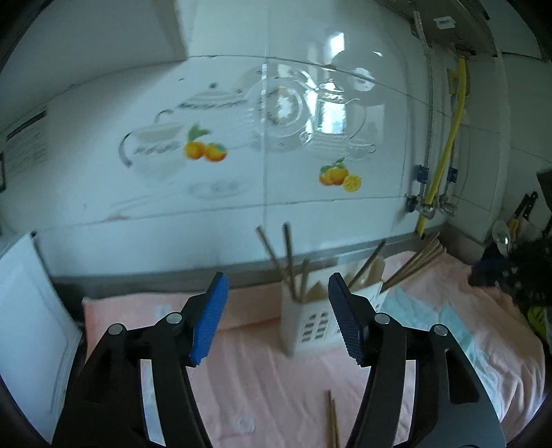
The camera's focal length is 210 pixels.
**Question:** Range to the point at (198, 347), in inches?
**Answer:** Roughly 2.6 inches from the viewpoint.

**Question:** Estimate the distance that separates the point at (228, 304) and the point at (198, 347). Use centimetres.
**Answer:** About 31.3 centimetres, straight-line.

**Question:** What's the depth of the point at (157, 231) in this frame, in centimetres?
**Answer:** The depth is 31.6 centimetres.

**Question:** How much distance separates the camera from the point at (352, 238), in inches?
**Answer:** About 17.9 inches from the camera.

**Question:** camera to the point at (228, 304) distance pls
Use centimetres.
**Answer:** Close to 35.6 centimetres.

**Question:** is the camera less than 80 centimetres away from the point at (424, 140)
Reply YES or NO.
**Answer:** YES

